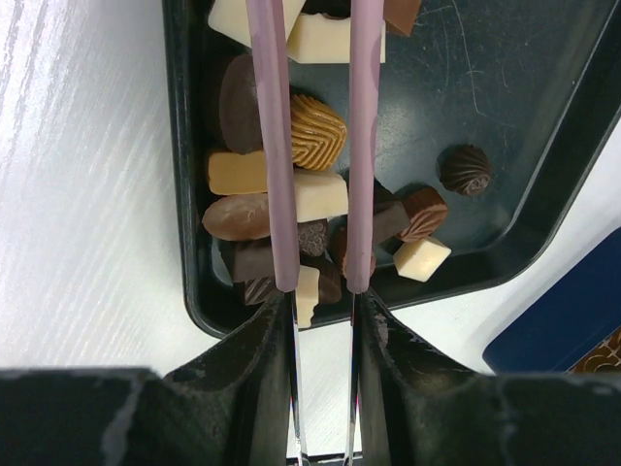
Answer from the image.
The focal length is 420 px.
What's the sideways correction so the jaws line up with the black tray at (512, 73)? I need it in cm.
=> right 9.9 cm
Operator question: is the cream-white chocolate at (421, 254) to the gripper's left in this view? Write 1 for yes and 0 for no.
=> 0
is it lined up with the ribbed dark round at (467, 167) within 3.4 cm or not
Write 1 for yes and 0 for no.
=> 0
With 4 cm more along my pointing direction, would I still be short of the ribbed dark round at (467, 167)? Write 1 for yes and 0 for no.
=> 1
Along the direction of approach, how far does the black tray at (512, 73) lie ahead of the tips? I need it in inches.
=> approx. 4.9 in
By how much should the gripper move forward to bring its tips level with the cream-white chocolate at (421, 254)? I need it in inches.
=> approx. 2.7 in
